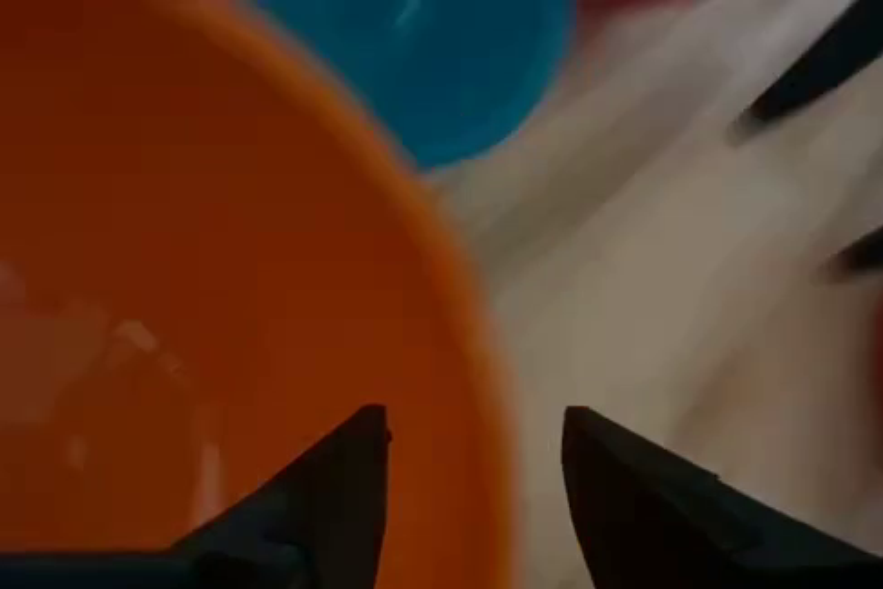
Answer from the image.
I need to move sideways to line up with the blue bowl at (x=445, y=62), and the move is 0.7 centimetres left.
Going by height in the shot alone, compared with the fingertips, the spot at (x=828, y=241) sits higher.
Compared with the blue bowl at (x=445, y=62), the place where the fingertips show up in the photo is lower.
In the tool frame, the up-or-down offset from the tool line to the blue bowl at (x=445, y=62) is 7.5 centimetres up.
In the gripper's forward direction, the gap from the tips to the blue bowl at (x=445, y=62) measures 14.0 centimetres.
